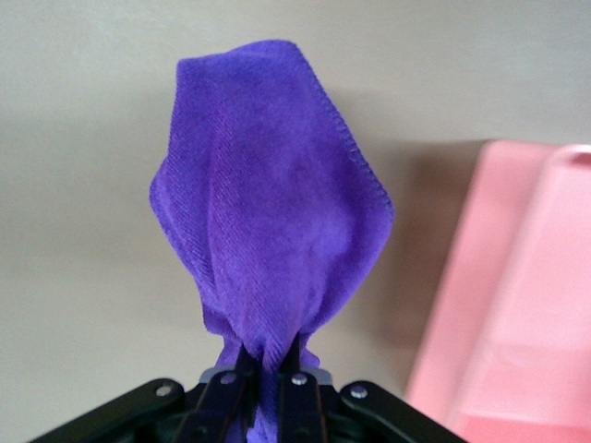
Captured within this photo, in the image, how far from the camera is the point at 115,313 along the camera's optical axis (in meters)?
0.364

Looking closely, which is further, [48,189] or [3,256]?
[3,256]

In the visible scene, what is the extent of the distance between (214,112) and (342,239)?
8.4cm

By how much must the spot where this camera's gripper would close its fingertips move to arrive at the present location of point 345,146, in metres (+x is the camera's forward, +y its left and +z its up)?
(0.009, -0.034, 0.097)

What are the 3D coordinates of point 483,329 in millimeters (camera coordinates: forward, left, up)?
(360, -188, -109)

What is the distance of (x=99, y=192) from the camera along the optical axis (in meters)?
0.319

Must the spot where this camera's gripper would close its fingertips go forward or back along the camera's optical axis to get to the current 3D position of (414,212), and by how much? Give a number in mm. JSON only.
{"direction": "forward", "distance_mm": 157}

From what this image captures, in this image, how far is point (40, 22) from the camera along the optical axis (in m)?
0.272

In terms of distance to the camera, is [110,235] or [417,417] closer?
[417,417]

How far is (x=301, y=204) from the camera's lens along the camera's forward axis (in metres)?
0.166

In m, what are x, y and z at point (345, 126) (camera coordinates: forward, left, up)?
(0.176, -0.024, 0.047)

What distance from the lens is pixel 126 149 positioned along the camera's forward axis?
305 mm

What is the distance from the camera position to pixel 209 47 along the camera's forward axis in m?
0.277

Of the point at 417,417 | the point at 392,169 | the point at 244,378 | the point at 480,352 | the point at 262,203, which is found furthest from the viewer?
the point at 480,352

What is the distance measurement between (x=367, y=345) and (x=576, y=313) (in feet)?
0.681

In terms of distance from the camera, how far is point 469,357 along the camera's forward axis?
0.372 meters

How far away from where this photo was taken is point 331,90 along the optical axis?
0.286 meters

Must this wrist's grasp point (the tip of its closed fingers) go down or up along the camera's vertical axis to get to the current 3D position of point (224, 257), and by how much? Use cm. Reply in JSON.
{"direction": "up", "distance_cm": 4.5}

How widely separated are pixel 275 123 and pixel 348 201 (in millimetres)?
51

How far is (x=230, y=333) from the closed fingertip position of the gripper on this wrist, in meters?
0.026

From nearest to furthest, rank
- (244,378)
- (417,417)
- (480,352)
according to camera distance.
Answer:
(417,417)
(244,378)
(480,352)

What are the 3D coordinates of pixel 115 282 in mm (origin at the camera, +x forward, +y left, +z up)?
(352, 180, -59)

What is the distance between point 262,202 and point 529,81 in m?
0.255

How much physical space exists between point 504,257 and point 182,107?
310 mm

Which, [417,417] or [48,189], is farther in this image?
[48,189]

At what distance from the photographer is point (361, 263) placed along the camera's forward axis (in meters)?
0.174
